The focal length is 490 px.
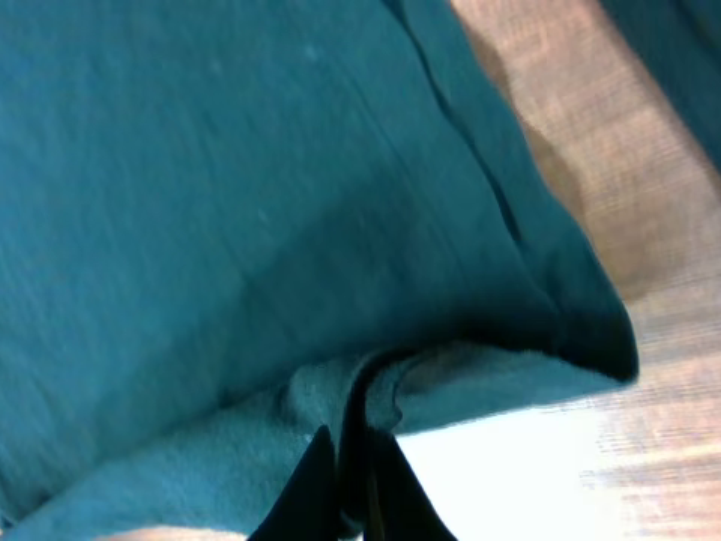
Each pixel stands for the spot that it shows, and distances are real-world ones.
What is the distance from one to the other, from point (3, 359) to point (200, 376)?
0.200 meters

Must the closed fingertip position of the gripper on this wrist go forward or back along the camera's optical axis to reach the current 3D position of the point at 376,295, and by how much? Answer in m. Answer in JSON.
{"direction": "forward", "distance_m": 0.076}

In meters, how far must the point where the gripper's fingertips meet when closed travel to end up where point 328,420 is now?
0.109

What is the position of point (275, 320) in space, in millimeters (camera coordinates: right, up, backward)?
(-35, -20, -197)

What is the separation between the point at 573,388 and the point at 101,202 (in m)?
0.212

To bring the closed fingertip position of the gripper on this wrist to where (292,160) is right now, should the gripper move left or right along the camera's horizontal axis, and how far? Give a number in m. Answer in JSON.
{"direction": "left", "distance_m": 0.022}

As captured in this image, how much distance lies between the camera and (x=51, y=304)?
276 millimetres

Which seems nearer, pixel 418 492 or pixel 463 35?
pixel 418 492

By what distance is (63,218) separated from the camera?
24.4 cm

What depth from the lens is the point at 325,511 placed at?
0.207 feet

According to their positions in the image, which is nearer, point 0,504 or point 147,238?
point 147,238

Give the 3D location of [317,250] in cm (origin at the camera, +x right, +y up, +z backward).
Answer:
(-1.6, 0.7, -17.7)

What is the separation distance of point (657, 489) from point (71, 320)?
0.937ft

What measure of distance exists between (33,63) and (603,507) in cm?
29.3

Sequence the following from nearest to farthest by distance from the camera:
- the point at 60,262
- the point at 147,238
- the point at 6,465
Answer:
the point at 147,238, the point at 60,262, the point at 6,465

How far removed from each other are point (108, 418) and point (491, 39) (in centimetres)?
28.8

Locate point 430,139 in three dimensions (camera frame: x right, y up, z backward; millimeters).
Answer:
(21, 39, -145)

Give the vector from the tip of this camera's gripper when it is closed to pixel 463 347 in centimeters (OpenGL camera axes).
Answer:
(3.5, 0.9, -6.4)

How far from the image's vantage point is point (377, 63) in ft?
0.475

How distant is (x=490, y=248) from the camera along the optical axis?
15.0 centimetres

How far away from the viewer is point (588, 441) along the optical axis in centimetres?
15.8

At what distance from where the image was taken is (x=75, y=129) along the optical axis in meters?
0.218

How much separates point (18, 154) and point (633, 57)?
27.3 centimetres

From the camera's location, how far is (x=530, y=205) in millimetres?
137

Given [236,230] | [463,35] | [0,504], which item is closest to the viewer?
[463,35]

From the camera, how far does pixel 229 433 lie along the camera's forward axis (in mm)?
223

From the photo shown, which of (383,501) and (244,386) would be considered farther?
(244,386)
